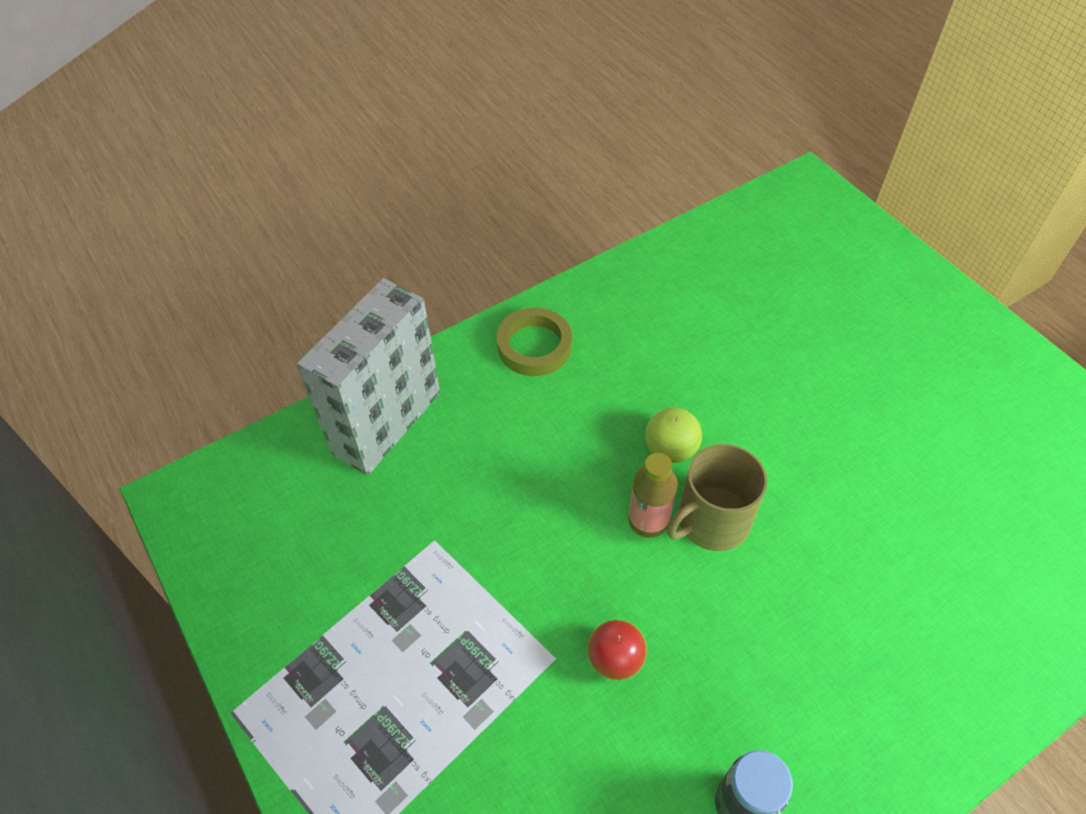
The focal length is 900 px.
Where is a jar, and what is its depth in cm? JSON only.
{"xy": [755, 785], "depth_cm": 84.2}
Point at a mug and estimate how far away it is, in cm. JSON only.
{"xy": [722, 487], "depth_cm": 114.1}
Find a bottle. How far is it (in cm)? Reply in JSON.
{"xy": [652, 496], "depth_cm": 103.1}
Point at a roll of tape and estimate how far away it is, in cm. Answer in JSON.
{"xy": [534, 320], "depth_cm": 129.5}
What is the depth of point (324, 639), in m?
1.038
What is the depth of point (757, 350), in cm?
127.6
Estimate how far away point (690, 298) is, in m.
1.332
